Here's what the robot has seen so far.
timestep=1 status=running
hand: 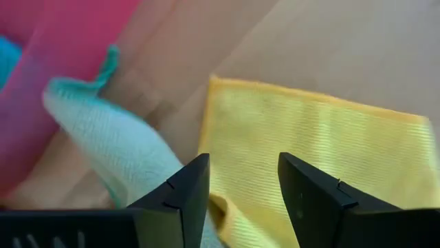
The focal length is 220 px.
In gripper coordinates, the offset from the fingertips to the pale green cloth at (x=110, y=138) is 7.9 cm left, 0.2 cm up and 2.9 cm forward.
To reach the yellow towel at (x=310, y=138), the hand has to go right.
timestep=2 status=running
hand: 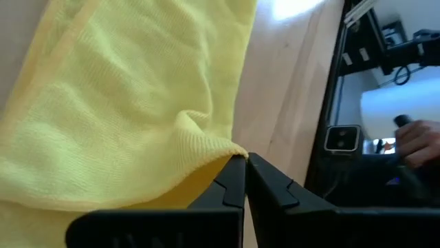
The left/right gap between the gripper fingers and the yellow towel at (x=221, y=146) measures 1.0 cm left.
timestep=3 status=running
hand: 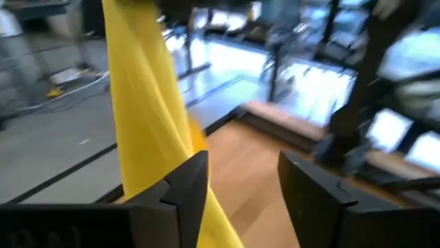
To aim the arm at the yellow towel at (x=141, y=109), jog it 6.1 cm left and 1.7 cm up.
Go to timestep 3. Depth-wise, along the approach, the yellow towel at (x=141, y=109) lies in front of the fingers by 3.9 cm.
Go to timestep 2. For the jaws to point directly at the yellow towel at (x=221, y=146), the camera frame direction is up.
